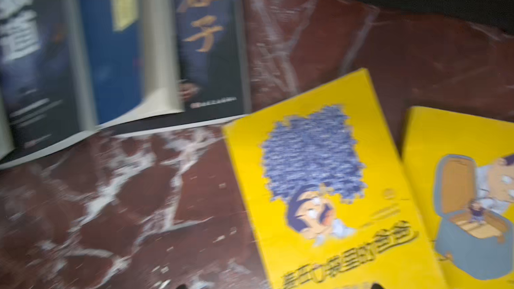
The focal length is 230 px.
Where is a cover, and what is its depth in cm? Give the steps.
Location: (339, 232)
Edges: (259, 248), (411, 198)
Apparent size = sqrt((411 - 259)^2 + (248 - 198)^2) = 160 px
Actual size: about 14.4 cm
Depth = focal length * actual size / apparent size = 230 * 14.4 / 160 = 20.7 cm
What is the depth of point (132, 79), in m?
0.203
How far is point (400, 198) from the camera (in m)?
0.195
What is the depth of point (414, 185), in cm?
20.7
